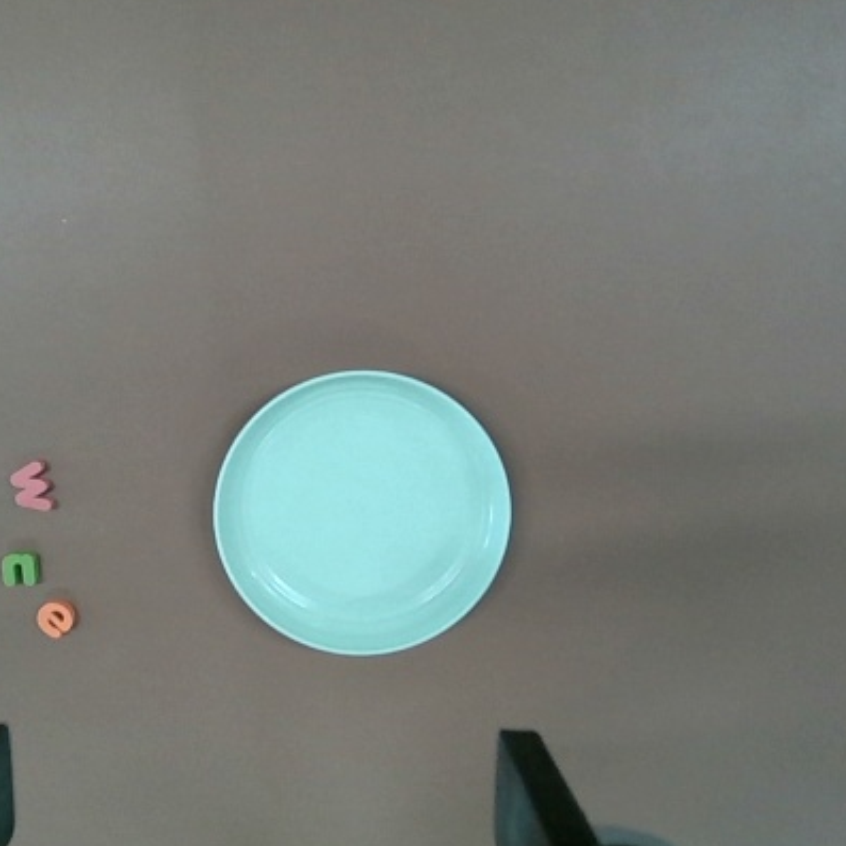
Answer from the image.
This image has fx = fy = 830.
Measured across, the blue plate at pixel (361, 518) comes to 19.6 centimetres.
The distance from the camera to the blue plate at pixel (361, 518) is 57.3 centimetres.
